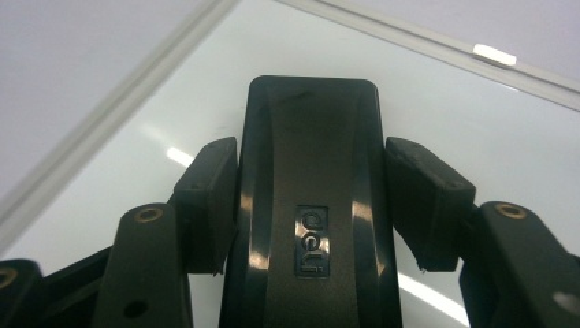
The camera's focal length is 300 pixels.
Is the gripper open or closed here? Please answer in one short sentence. It is partly open, with its two fingers on either side of a dark object.
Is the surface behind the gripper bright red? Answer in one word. No.
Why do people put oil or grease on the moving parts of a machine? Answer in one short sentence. It reduces friction and wear so the parts move smoothly.
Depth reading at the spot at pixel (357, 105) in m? 0.101 m
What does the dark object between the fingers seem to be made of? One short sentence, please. It seems to be made of hard plastic.
